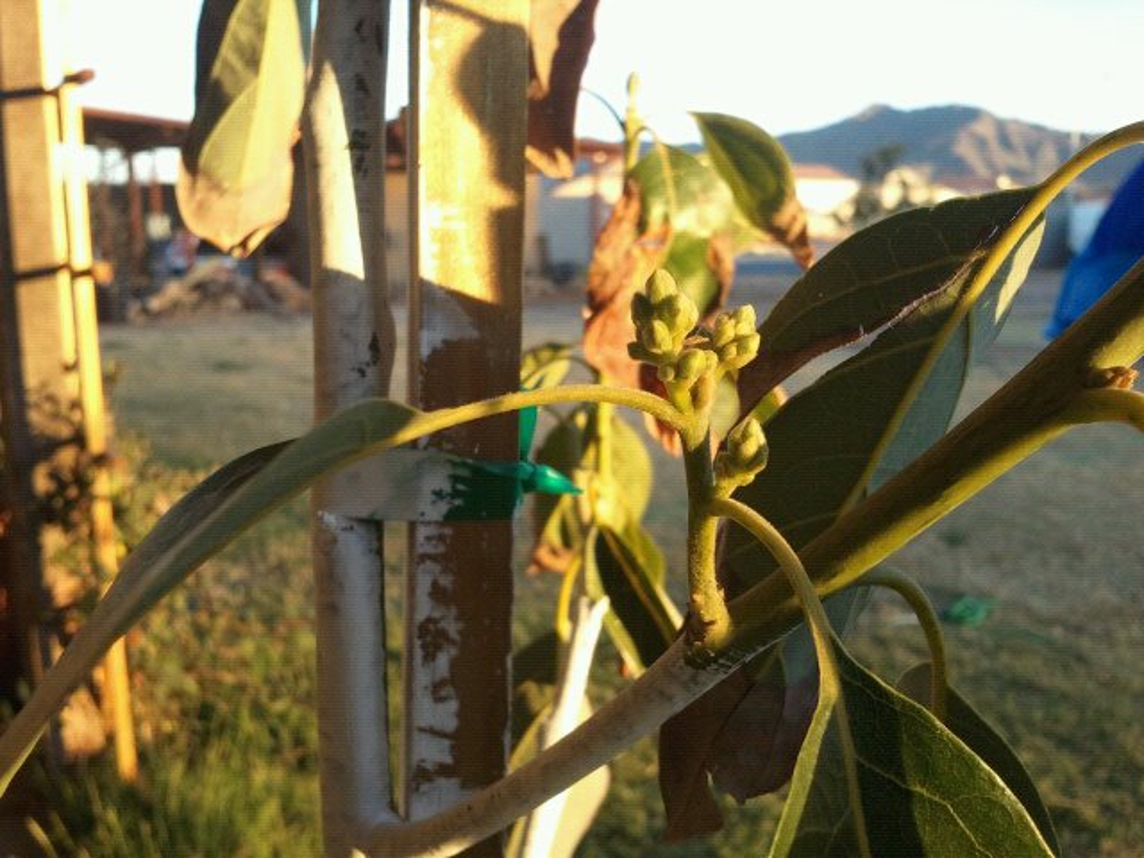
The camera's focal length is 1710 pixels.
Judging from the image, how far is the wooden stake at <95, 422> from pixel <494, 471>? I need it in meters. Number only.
1.47
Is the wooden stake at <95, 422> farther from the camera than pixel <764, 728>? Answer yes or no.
yes
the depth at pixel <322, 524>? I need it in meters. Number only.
1.37
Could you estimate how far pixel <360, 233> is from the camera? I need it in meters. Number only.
1.36
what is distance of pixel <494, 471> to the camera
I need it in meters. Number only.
1.36
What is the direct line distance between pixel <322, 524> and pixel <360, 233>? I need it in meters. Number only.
0.23
